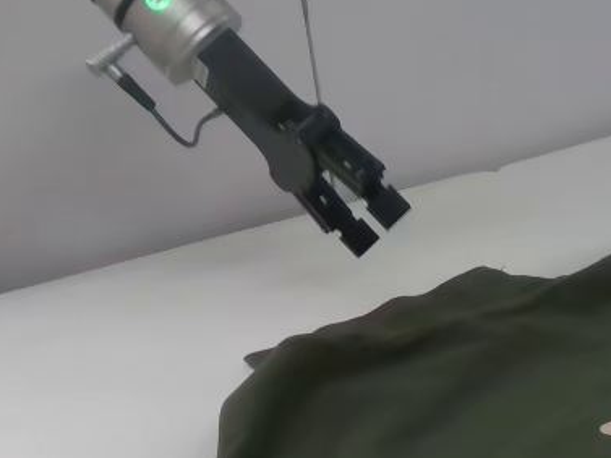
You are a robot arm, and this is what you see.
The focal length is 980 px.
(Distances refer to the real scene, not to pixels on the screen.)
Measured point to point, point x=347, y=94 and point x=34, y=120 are 0.286 m apart.
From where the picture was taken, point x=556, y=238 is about 0.716 m away.
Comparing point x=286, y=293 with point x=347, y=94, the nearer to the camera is point x=286, y=293.
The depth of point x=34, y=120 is 0.841 m.
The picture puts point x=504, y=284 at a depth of 0.601 m.
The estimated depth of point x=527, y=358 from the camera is 0.503 m.
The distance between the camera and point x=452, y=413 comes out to 0.456 m.
